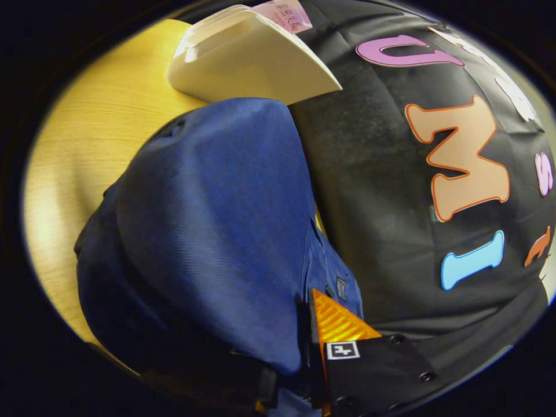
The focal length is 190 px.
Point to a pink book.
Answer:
(284, 11)

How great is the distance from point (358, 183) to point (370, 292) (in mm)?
366

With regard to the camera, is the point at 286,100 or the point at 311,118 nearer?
the point at 286,100

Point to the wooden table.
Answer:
(99, 116)

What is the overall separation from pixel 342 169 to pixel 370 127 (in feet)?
0.473

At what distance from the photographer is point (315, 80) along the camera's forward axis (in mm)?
194

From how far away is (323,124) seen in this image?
0.434 m

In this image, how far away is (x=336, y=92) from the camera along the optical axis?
1.295 feet

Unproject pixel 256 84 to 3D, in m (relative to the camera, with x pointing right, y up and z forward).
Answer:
(-0.035, 0.180, 0.190)

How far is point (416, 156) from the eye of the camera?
0.338 m

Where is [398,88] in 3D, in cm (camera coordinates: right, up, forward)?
(29.0, 35.8, 30.8)

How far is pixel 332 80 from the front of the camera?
19.6 centimetres

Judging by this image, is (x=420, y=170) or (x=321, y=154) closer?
(x=420, y=170)

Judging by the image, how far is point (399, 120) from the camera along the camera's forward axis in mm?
334

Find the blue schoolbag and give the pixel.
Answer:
(209, 231)

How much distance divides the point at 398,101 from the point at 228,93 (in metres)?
0.403

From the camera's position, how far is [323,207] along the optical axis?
1.577ft

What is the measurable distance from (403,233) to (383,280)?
170mm

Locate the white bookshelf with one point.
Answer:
(249, 58)

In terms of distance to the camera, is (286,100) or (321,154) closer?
(286,100)

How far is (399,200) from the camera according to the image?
0.380m
